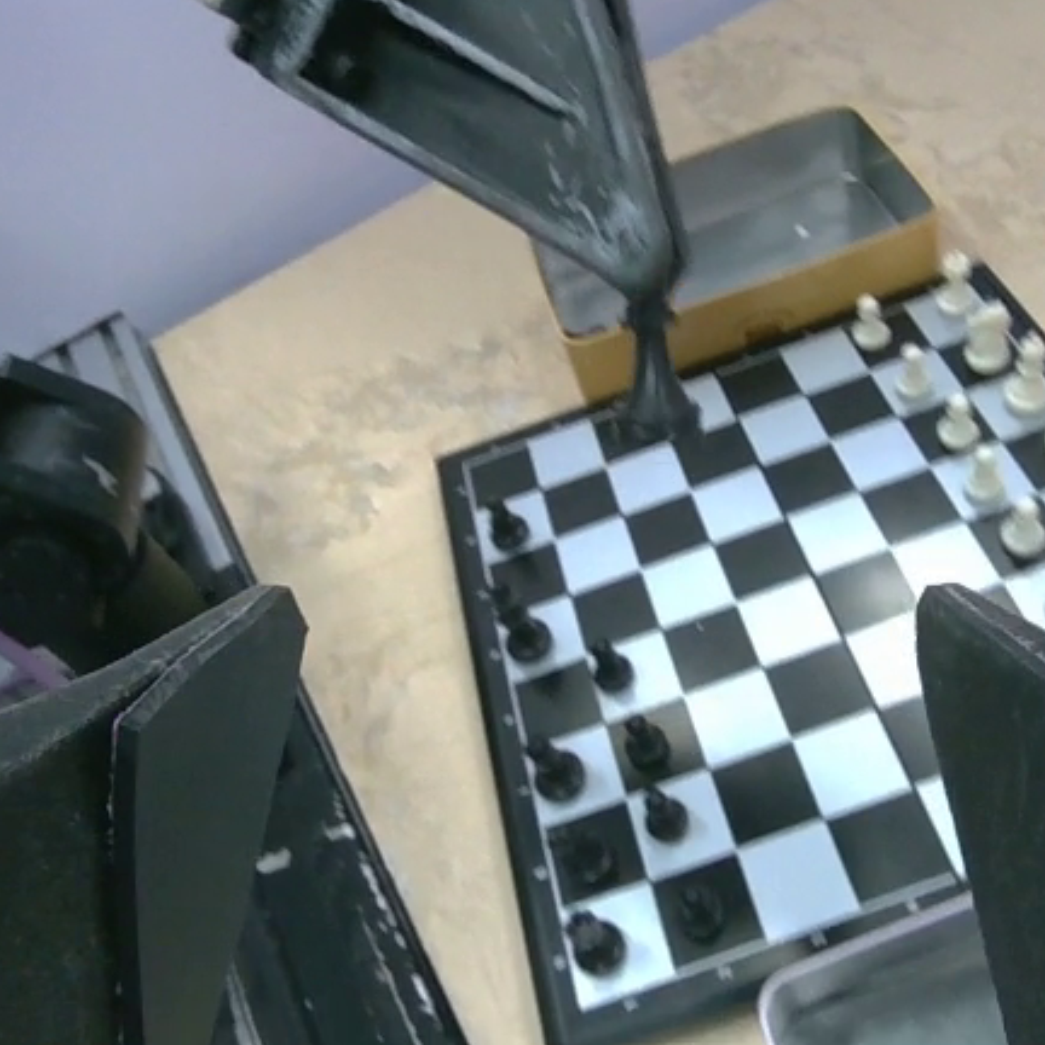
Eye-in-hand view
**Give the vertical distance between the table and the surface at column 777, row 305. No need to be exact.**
It's 3 centimetres up.

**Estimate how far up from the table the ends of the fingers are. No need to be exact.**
The drop is 24 centimetres.

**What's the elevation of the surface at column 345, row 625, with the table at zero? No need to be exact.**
It's 0 centimetres up.

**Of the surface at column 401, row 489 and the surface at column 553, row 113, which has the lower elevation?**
It's the surface at column 401, row 489.

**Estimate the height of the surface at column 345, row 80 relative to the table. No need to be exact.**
Its height is 27 centimetres.

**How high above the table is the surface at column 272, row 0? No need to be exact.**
It's 29 centimetres up.

